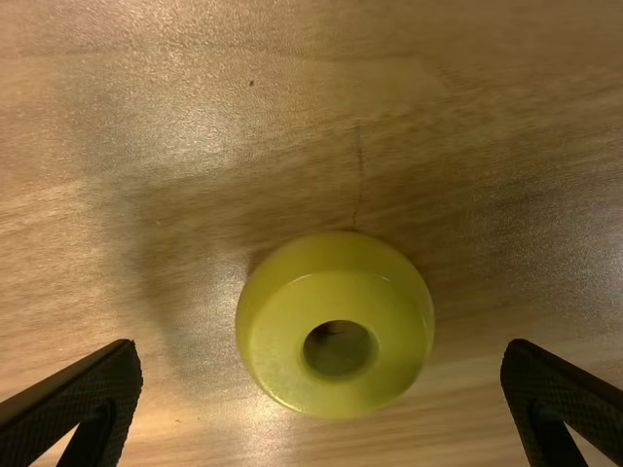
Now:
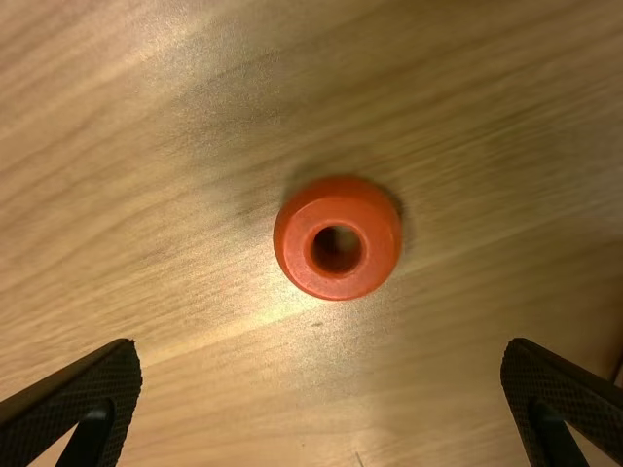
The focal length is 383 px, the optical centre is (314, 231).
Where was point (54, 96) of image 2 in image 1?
out of view
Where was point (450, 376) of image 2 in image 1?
out of view
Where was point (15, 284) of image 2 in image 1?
out of view
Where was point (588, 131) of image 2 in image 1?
out of view
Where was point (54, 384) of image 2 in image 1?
on the gripper
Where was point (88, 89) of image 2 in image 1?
out of view
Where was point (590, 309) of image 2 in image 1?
out of view
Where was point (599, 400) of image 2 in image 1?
on the gripper
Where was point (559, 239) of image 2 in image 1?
out of view
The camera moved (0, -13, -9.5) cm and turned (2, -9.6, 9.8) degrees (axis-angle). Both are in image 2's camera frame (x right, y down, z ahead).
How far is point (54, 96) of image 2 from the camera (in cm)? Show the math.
Same point in image 1: out of view, so can't triangulate
Depth by eye ~ 13.0 cm
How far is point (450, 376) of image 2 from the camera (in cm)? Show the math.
Same point in image 1: out of view, so can't triangulate
Depth by eye ~ 16.3 cm
